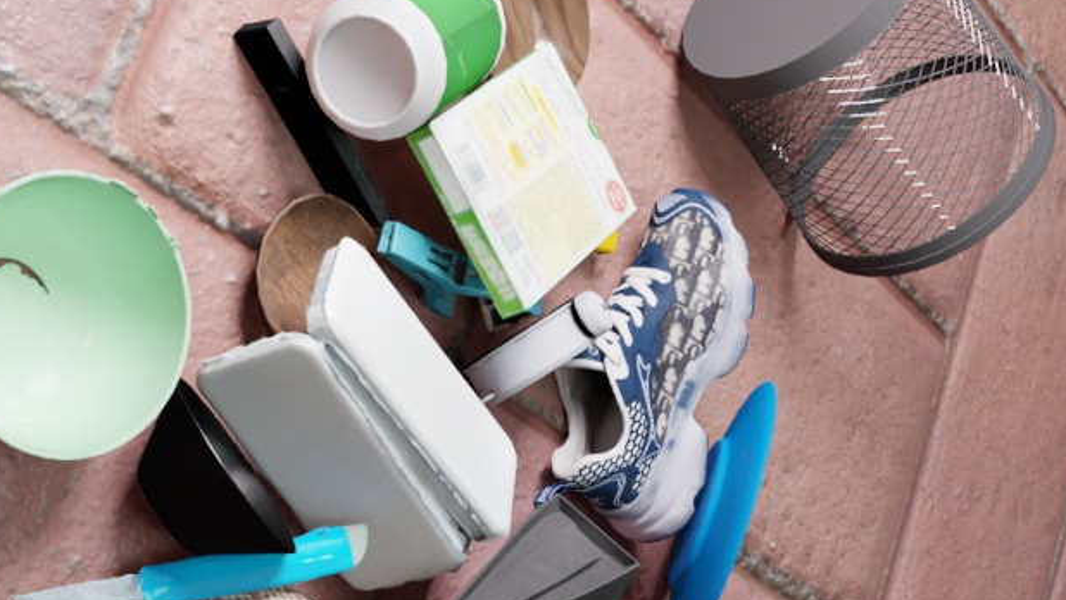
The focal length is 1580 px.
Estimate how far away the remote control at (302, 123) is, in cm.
98.6
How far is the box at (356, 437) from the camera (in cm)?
99.0
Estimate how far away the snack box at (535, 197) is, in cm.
103.6
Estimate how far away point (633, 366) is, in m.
1.124
